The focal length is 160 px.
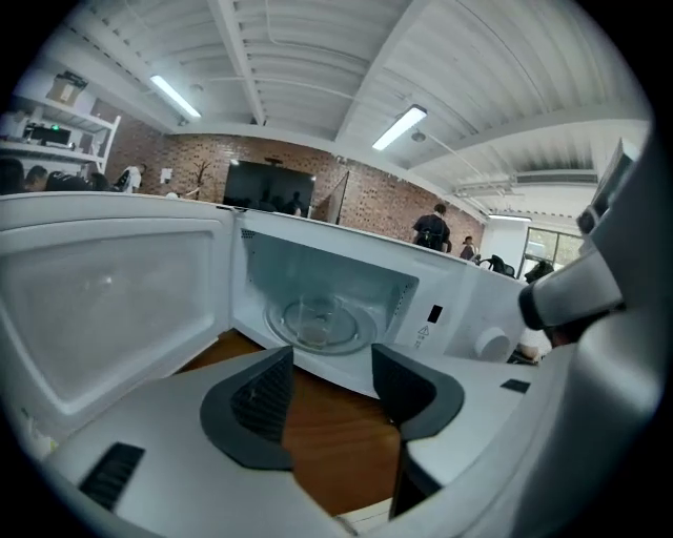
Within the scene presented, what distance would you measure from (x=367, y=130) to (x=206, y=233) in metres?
3.289

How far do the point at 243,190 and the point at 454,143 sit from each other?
3354 millimetres

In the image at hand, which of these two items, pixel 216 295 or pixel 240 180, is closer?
pixel 216 295

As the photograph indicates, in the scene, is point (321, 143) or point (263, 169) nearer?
point (263, 169)

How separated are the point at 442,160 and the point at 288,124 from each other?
3088 mm

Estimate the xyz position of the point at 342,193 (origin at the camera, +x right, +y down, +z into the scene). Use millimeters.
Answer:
(97, -875, 1819)

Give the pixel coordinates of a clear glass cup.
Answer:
[314, 318]

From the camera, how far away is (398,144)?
2.544 metres

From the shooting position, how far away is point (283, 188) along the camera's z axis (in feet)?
6.590

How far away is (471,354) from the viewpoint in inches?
4.97

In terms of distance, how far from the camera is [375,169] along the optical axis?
3002 mm

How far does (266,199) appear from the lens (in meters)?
1.985

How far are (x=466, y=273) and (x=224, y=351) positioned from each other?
0.385m

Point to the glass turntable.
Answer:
(352, 334)

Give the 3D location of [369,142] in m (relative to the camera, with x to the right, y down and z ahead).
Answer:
(0.708, -2.478, 2.657)

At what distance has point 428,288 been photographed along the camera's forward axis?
0.162 meters

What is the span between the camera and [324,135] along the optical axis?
2.596 m

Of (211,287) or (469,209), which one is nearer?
(211,287)

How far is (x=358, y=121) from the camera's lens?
209.8 centimetres
